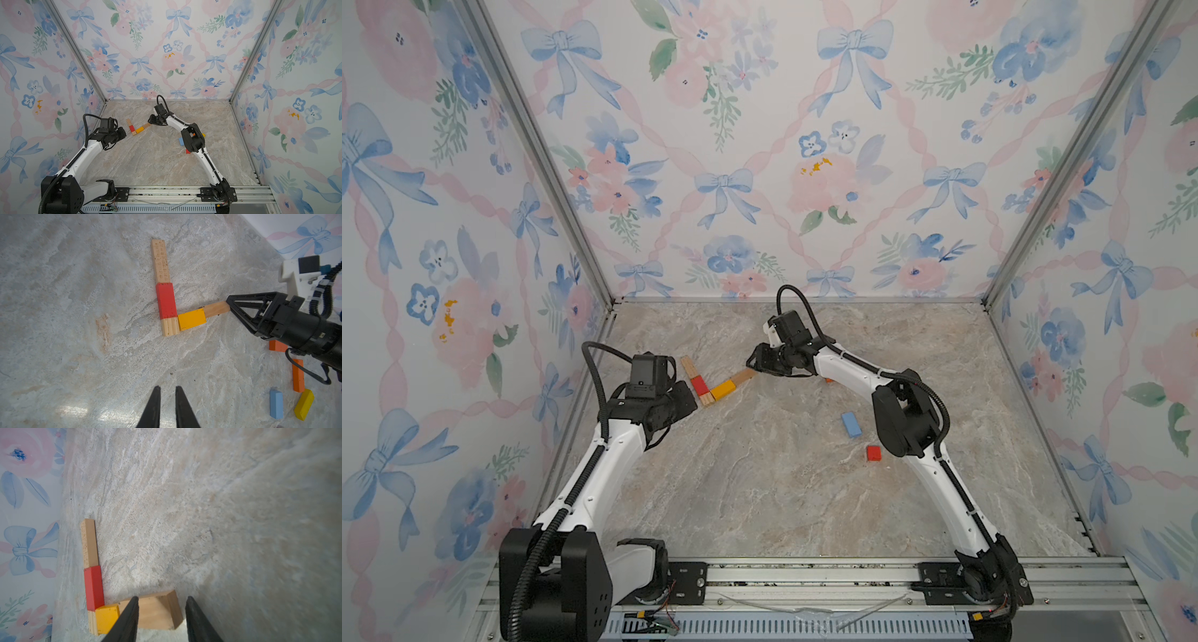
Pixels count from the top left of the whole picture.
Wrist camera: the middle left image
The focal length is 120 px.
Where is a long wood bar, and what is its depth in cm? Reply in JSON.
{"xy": [160, 260], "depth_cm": 21.5}
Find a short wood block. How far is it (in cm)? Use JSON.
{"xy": [215, 308], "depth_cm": 25.8}
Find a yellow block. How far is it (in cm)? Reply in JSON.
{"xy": [191, 319], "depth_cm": 23.1}
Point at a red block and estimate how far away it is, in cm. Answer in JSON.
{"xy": [166, 300], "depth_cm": 21.3}
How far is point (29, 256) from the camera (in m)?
0.161
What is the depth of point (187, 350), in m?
0.239
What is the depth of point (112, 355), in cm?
18.9
